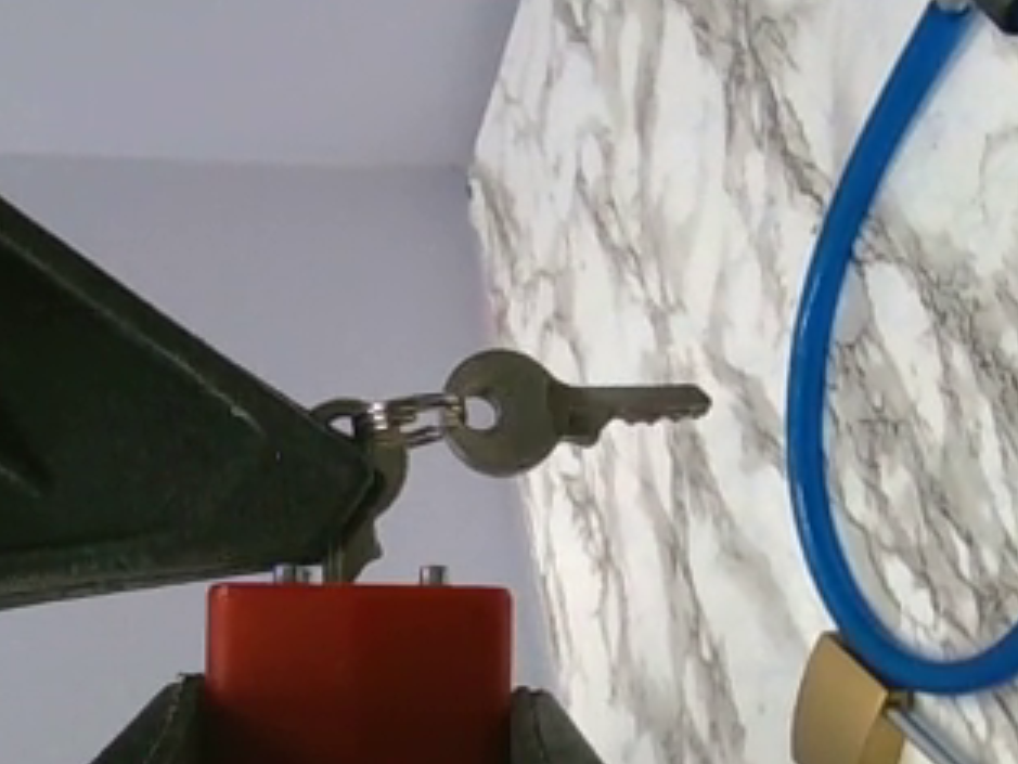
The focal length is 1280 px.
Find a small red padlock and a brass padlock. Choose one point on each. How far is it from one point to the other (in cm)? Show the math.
Small red padlock: at (359, 697), depth: about 13.6 cm
Brass padlock: at (850, 729), depth: about 45.0 cm
Difference in the image plane: about 16.4 cm
Depth difference = 45.0 - 13.6 = 31.4 cm
Distance = sqrt(difference in the image plane^2 + depth difference^2) = sqrt(16.4^2 + 31.4^2) = 35.4 cm
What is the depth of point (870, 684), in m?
0.442
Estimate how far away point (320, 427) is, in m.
0.141
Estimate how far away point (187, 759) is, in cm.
12.4
